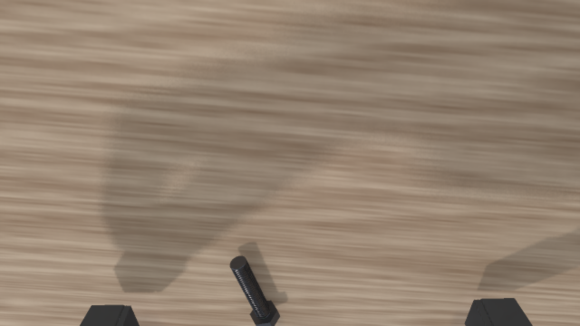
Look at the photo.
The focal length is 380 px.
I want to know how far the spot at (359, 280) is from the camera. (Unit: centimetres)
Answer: 11.3 centimetres
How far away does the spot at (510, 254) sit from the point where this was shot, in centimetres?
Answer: 10.6 centimetres
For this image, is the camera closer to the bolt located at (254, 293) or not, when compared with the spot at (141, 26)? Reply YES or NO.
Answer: NO
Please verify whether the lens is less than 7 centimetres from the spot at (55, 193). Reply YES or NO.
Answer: NO
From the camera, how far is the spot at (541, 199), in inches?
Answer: 3.7 inches
